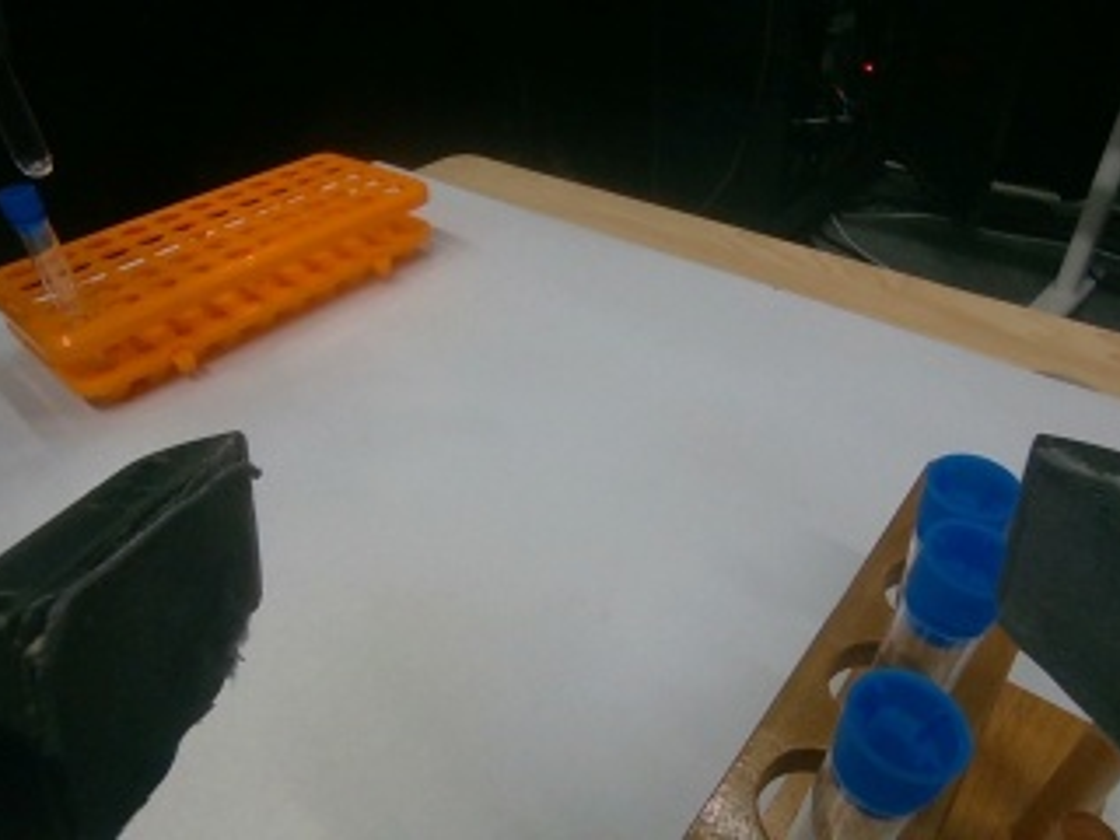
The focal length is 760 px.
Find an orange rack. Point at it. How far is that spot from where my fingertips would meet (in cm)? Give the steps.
Where the fingertips would meet: pixel (608, 463), depth ≈ 11.2 cm
Orange rack: pixel (208, 271), depth ≈ 41.5 cm
Forward = object depth - fingertip depth = 41.5 - 11.2 = 30.3 cm
Right of the fingertips ≈ -19.5 cm
Down from the fingertips ≈ -8.7 cm
Straight-line distance = √(forward² + right² + down²) = √(30.3² + (-19.5)² + (-8.7)²) = 37.1 cm
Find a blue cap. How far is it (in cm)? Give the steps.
Pixel: (901, 743)
Opposite edges: (844, 791), (943, 692)
Size in the image = √((943 - 844)² + (791 - 692)²) = 140 px
True size ≈ 2.0 cm
Distance = focal length × true size / size in the image = 760 × 2.0 / 140 = 10.9 cm
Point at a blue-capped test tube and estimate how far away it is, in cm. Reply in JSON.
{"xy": [22, 204], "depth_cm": 33.9}
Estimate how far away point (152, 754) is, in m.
0.066
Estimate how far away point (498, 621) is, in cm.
27.5
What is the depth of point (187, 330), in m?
0.418
